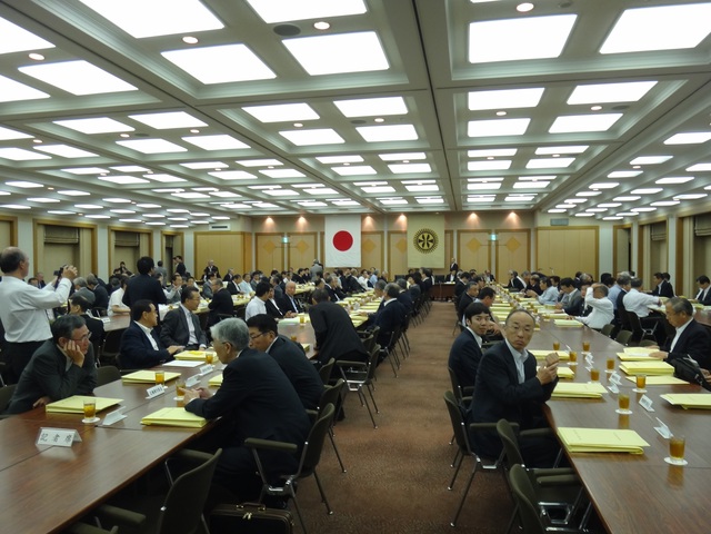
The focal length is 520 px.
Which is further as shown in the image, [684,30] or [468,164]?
[468,164]

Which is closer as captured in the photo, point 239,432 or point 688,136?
point 239,432

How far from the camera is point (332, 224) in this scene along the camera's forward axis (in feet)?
74.9

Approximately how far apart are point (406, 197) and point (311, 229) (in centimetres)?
776

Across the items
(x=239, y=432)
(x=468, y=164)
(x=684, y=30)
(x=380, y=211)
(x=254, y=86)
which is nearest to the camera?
(x=239, y=432)

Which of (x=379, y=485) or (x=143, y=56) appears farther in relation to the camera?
(x=143, y=56)

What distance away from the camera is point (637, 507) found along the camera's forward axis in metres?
1.85

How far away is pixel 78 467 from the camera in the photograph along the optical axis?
7.27 ft

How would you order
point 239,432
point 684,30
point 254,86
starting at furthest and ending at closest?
1. point 254,86
2. point 684,30
3. point 239,432

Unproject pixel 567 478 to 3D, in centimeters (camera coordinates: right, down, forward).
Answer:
(96, 96, 236)

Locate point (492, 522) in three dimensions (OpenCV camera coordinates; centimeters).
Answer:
(87, 162, 332)

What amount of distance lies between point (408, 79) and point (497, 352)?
3.63 metres

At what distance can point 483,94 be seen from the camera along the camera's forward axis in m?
6.68

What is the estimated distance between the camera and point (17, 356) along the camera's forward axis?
4.61 meters

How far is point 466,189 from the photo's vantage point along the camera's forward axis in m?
15.1

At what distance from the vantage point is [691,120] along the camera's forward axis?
6957 millimetres

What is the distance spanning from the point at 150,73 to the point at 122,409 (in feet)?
12.5

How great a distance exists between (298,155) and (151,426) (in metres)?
7.61

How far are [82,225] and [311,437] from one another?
62.5ft

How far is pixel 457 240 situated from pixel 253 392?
66.2 ft

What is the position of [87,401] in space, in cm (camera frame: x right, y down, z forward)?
(-156, 78, 303)

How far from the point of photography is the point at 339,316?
18.0ft

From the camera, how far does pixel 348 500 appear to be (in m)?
3.64
